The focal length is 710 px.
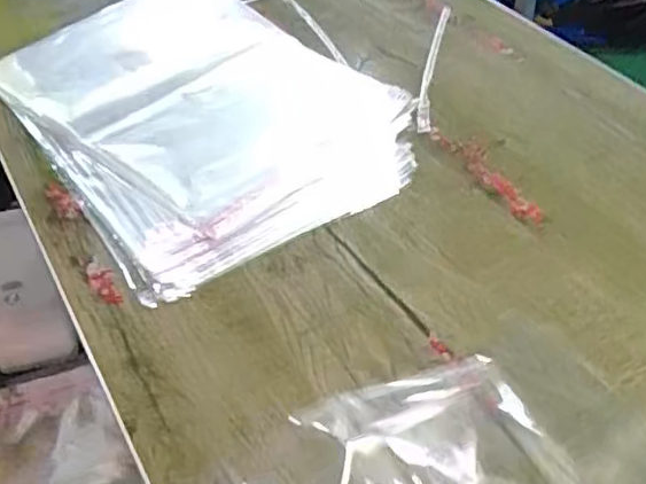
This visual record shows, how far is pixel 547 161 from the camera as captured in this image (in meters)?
0.655

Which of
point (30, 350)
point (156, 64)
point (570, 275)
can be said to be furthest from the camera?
point (30, 350)

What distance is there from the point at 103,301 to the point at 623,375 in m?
0.376

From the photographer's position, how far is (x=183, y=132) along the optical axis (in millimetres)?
709

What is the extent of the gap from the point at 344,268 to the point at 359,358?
0.284 feet

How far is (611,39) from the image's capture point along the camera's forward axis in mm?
1630

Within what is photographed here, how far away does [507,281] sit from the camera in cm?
54.8

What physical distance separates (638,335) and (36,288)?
73.4 centimetres

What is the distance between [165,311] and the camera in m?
0.527

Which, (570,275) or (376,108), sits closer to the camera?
(570,275)

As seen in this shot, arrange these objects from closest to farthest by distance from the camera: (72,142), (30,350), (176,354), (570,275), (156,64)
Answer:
(176,354)
(570,275)
(72,142)
(156,64)
(30,350)

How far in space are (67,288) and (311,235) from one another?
0.198 meters

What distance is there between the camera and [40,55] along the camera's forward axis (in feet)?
2.591

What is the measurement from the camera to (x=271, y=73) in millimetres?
745

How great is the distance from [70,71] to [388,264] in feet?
1.475

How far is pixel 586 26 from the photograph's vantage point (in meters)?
1.602

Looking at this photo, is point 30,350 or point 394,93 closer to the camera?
point 394,93

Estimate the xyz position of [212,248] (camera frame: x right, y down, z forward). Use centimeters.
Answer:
(-8.9, 0.5, 56.9)

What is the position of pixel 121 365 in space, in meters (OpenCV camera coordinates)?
(-0.142, 0.087, 0.495)

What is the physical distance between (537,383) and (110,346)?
0.982 ft

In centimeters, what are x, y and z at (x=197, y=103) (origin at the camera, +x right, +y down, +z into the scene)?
(-12.8, -14.1, 71.7)

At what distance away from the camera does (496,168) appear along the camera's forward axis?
64.3cm

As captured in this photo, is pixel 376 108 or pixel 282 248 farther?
pixel 376 108
